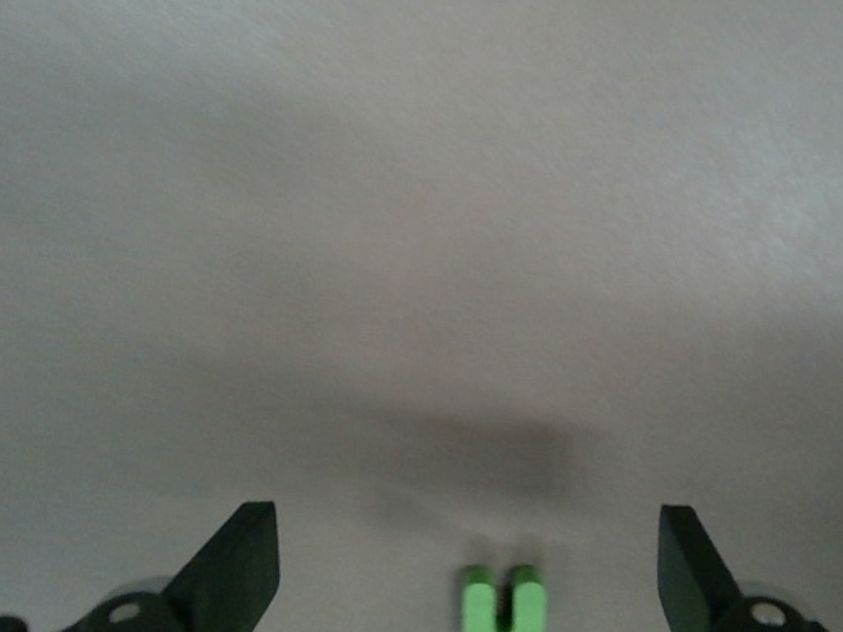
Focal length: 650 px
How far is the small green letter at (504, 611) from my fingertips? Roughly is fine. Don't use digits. Thirty-nine millimetres.
